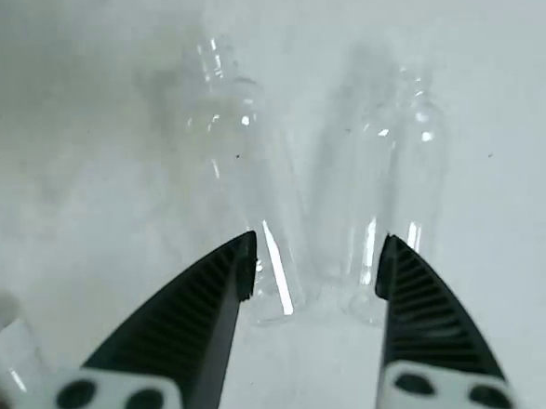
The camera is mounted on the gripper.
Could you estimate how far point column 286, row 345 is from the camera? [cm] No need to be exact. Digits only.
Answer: 21
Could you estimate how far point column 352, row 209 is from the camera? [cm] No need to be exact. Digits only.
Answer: 21
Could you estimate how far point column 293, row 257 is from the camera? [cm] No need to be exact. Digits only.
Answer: 20
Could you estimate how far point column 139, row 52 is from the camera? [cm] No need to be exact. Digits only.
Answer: 18
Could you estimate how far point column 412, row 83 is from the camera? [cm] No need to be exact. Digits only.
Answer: 20
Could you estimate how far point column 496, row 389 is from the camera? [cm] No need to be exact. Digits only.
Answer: 7
